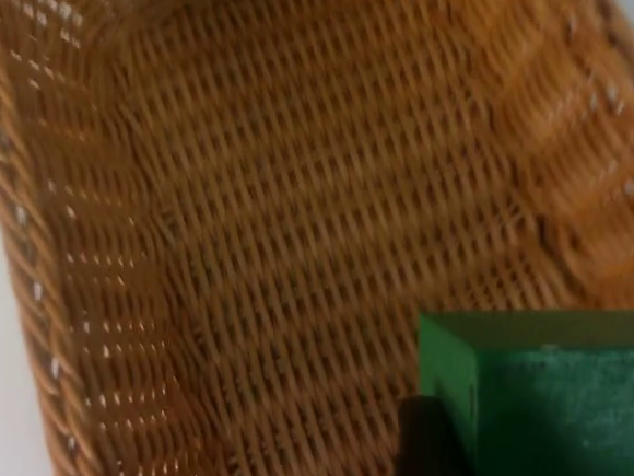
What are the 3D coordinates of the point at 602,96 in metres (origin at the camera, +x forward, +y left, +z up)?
(0.197, -0.083, 0.041)

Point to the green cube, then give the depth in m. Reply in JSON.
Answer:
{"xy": [565, 406], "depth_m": 0.095}

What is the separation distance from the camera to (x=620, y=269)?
0.21 meters

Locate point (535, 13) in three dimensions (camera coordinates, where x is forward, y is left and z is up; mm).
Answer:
(217, -69, 71)

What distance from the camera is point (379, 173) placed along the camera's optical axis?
0.25 meters

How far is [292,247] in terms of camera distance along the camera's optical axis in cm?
24.7

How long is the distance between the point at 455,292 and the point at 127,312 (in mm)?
112

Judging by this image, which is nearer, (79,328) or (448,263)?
(79,328)

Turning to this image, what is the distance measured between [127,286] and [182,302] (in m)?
0.03

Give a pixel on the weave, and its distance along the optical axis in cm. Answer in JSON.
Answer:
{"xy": [297, 235], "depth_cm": 24.8}

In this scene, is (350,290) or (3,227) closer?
(3,227)

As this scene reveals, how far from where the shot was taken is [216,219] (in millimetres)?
255

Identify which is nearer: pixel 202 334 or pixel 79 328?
pixel 79 328

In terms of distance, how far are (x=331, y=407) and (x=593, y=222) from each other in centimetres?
10.5

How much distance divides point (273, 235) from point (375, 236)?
0.124 feet

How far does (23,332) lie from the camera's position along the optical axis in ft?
0.65

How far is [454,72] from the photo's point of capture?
0.26 metres

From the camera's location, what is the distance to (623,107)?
19.1cm

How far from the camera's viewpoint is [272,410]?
0.760 feet
